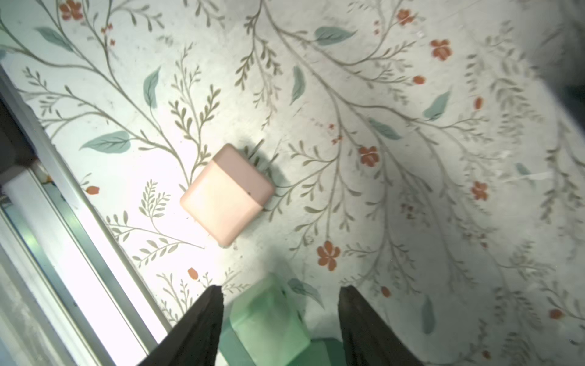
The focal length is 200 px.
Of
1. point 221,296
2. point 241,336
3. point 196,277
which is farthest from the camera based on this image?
point 196,277

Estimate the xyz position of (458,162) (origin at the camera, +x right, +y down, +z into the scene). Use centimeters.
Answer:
(13.1, -1.2, 15.4)

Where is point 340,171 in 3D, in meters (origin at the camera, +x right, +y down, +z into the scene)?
(0.041, -0.006, 0.150)

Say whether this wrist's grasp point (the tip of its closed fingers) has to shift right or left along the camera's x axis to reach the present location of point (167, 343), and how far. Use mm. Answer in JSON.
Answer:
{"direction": "left", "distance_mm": 34}

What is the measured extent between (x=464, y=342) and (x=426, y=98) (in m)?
0.169

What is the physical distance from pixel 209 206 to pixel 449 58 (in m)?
0.202

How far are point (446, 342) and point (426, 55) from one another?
0.652ft

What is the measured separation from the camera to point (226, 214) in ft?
0.393

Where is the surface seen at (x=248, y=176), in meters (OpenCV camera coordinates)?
(-0.022, -0.002, 0.120)

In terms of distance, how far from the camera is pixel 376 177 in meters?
0.151

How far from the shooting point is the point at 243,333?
117 mm

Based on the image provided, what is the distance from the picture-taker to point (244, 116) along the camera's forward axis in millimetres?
149

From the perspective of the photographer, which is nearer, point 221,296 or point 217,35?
point 221,296

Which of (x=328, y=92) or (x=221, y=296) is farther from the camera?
(x=328, y=92)

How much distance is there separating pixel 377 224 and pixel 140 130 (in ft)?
0.594

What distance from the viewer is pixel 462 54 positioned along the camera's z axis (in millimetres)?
158

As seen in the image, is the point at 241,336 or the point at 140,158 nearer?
the point at 241,336

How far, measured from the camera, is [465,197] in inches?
6.04

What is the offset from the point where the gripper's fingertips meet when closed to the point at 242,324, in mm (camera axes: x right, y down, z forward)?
(-25, 26, 22)

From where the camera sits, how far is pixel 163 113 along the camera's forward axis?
0.480ft

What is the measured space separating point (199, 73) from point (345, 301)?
0.531 ft

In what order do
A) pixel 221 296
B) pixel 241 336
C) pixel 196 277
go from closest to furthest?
pixel 221 296, pixel 241 336, pixel 196 277

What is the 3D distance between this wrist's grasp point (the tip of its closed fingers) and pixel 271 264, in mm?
51

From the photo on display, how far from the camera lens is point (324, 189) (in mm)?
149

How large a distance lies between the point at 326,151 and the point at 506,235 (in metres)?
0.148

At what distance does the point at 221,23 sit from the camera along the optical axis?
15.1 centimetres

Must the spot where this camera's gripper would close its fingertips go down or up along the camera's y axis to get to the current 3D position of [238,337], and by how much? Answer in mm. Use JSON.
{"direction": "down", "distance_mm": 32}
